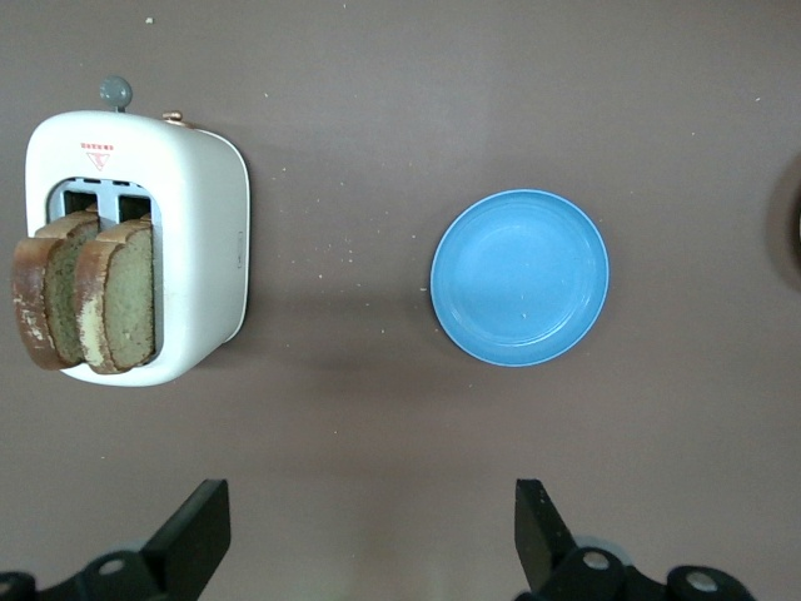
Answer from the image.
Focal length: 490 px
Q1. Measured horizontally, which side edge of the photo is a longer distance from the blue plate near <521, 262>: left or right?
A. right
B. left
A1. B.

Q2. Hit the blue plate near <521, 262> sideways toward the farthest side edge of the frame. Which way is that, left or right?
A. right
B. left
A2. B.

